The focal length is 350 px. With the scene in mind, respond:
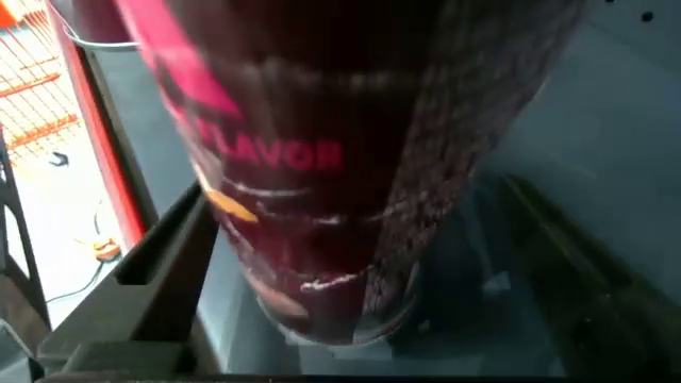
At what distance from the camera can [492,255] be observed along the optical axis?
0.156 m

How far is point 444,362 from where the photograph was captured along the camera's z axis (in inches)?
5.26

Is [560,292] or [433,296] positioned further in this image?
[433,296]

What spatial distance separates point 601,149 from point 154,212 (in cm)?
24.4

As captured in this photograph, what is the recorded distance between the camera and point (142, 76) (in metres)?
0.235

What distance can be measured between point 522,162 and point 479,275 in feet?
0.256

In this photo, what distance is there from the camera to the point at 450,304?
146 mm

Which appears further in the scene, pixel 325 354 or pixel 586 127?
pixel 586 127

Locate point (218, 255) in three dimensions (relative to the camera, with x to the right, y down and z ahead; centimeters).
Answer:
(-5.6, 3.1, 16.3)

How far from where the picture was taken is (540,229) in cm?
9.4

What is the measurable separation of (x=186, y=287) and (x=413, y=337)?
3.62 inches

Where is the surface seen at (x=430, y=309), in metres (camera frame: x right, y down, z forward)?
(0.039, 0.050, 0.145)

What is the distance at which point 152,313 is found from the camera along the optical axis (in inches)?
2.82

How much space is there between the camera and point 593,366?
7.6 centimetres

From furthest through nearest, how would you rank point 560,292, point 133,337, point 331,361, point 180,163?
point 180,163 → point 331,361 → point 560,292 → point 133,337

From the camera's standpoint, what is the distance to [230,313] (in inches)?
5.83

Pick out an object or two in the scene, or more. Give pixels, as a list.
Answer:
- can [319,181]
- red frame bar [101,159]
